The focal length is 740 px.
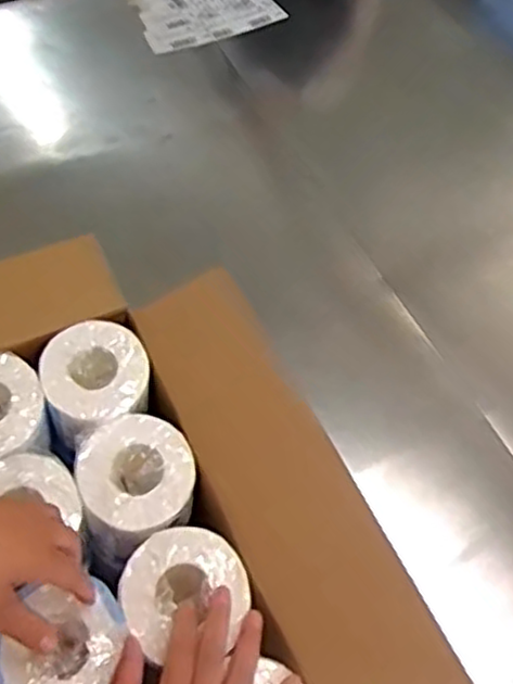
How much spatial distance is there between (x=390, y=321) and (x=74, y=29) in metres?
0.86

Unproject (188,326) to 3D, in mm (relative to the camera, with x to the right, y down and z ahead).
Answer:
(-66, -17, 709)

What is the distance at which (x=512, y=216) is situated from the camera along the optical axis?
52.61 inches

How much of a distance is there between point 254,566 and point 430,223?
0.77 meters

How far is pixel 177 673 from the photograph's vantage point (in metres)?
0.54

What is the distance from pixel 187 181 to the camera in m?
1.24

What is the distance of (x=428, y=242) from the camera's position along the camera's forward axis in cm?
127.7

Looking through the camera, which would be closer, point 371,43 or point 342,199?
point 342,199

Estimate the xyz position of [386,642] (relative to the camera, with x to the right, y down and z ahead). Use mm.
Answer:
(109, 255, 712)

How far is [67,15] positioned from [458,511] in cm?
115.6

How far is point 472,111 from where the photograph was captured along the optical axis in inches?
70.92

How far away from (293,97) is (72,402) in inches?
58.11

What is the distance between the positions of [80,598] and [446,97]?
159.4 centimetres

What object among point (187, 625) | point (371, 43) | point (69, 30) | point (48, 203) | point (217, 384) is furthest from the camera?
point (371, 43)

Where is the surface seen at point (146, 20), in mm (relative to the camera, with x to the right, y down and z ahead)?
(-227, -670, 1449)

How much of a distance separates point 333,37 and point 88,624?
1.67 metres

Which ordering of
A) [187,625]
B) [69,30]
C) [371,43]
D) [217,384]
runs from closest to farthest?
[187,625], [217,384], [69,30], [371,43]

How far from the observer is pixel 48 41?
1399 mm

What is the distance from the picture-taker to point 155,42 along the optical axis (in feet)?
4.63

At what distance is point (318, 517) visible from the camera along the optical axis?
746 millimetres

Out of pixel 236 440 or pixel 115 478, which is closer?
pixel 115 478

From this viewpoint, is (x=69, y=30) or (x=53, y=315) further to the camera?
(x=69, y=30)

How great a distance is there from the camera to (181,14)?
1.48 meters
